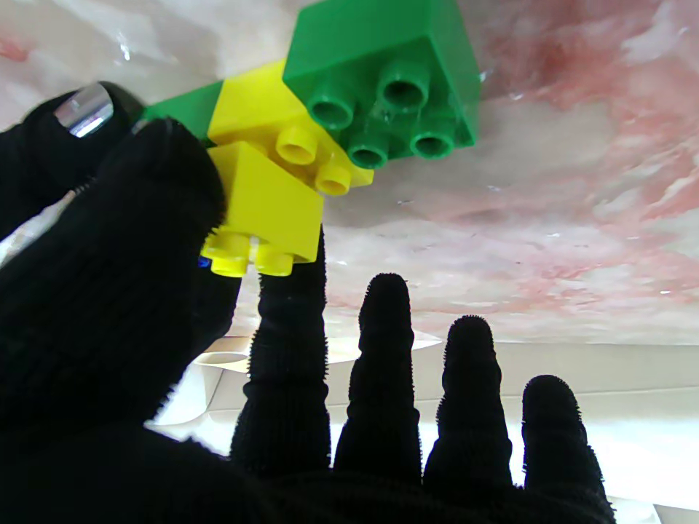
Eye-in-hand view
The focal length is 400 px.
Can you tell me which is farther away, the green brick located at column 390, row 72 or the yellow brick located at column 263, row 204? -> the yellow brick
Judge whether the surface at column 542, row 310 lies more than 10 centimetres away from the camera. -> yes
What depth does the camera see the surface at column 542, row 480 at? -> 11.5 centimetres
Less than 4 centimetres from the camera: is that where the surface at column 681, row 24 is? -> no
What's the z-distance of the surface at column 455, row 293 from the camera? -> 27.5 centimetres
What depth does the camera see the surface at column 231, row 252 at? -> 10.0 centimetres
